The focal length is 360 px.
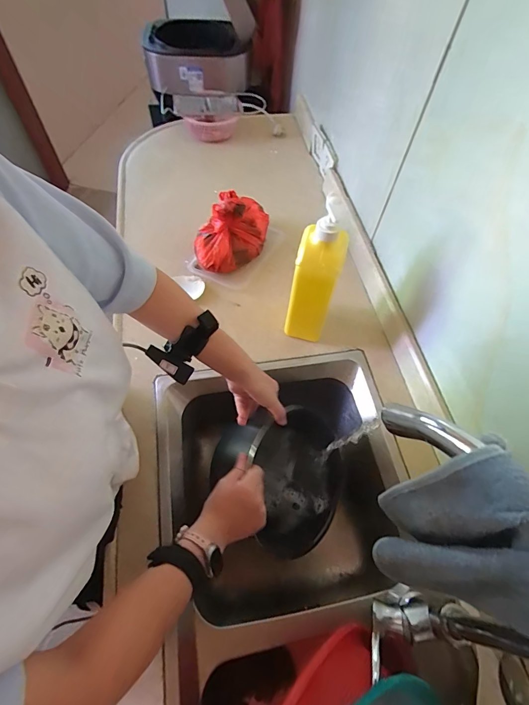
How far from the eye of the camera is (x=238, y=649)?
492 millimetres

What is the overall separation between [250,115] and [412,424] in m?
1.08

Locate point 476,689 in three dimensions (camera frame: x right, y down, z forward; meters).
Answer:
(0.265, 0.422, 0.447)

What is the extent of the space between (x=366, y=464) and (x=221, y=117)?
37.45 inches

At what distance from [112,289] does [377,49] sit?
0.90 meters

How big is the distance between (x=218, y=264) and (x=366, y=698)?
69.8 centimetres

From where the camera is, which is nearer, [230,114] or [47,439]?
[47,439]

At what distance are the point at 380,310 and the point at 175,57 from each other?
0.93 metres

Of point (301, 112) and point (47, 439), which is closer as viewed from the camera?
point (47, 439)

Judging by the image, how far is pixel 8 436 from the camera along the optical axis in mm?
219

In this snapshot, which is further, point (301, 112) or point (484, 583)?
point (301, 112)

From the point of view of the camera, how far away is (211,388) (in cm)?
64.6

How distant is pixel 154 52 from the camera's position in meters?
1.01

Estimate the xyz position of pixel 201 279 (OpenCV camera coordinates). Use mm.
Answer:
(-133, -154, 753)

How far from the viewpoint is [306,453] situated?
68.3cm

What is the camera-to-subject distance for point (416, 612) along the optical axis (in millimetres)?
440

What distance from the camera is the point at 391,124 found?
103.5 cm

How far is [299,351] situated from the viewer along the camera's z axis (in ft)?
2.28

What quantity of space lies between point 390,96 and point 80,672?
1.26 m

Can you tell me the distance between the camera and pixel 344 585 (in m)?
0.64

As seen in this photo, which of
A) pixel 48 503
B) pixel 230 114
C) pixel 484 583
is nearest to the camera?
pixel 48 503

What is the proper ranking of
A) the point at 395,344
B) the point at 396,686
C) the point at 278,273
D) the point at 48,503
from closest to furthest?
1. the point at 48,503
2. the point at 396,686
3. the point at 395,344
4. the point at 278,273

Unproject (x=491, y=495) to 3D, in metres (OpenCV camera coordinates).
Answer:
(0.155, 0.098, 0.243)
